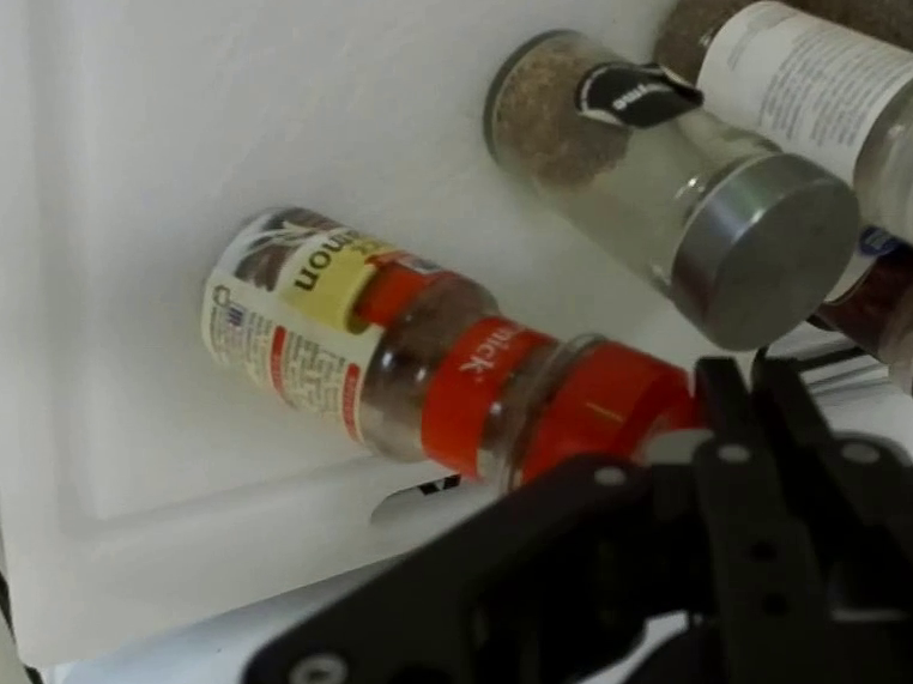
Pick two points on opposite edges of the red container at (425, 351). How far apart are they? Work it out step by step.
Real span ~ 4.2 cm
Opposite edges: (406, 461), (481, 286)
Apparent span = sqrt((481 - 406)**2 + (461 - 286)**2) = 190 px
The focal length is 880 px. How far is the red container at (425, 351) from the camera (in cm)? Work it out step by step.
Distance from the camera = focal length * real span / apparent span = 880 * 4.2 / 190 = 19.5 cm
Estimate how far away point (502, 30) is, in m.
0.226
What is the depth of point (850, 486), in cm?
11.9
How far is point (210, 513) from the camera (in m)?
0.259
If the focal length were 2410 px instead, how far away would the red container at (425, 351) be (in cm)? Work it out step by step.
Distance from the camera = focal length * real span / apparent span = 2410 * 4.2 / 190 = 53.3 cm
